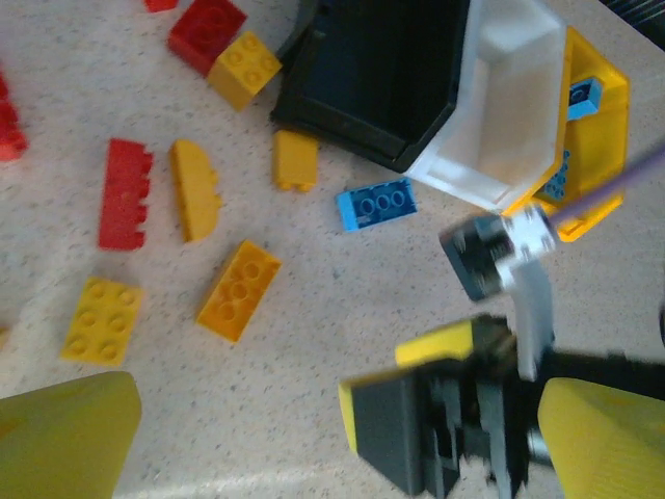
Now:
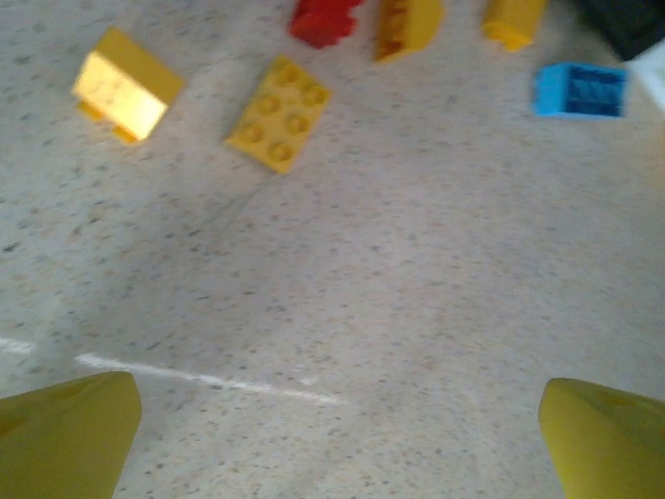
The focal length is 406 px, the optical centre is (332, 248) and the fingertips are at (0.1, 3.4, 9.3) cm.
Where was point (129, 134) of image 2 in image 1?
out of view
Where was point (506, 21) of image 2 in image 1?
[287, 178]
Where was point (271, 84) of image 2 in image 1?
[87, 302]
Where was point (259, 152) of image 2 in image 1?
[91, 356]
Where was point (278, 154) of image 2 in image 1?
[108, 353]
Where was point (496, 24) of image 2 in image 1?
[281, 180]
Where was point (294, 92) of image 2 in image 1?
[108, 302]
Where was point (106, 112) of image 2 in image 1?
out of view
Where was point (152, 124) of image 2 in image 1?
out of view
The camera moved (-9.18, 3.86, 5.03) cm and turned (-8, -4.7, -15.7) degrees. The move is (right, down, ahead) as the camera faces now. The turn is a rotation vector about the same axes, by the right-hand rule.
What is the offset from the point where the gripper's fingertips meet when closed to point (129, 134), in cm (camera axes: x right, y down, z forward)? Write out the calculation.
In image 1: out of view, so can't triangulate
Depth ≈ 17.5 cm
Right of the camera ≈ -8.9 cm
Down from the camera ≈ -5.0 cm
From the fingertips = (right, down, depth) - fingertips = (-8.9, -5.0, 17.5) - (0.1, 3.4, 9.3) = (-9.0, -8.4, 8.2) cm
Between the fingers? no
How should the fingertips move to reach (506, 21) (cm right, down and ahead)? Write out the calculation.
In image 1: (287, 178)
Lens distortion: small
Corrected for the turn = (287, 178) rotated by (8, 4.7, 15.7) degrees = (348, 113)
Shift in x = 348 - 506 = -158 px
Pixels from centre = 348 - 332 = 16 px
Depth = (focal length × move right - pixels from centre × move ahead) / shift = (406 × (-9.18) - 16 × 5.03) / (-158) = (-3727.08 - 80.48) / (-158) = -3807.56 / (-158) = 24.1 cm
Right of the camera ≈ 10.5 cm
Down from the camera ≈ -13.7 cm
From the fingertips = (right, down, depth) - fingertips = (10.5, -13.7, 24.1) - (0.1, 3.4, 9.3) = (10.4, -17.1, 14.8) cm
Between the fingers? no
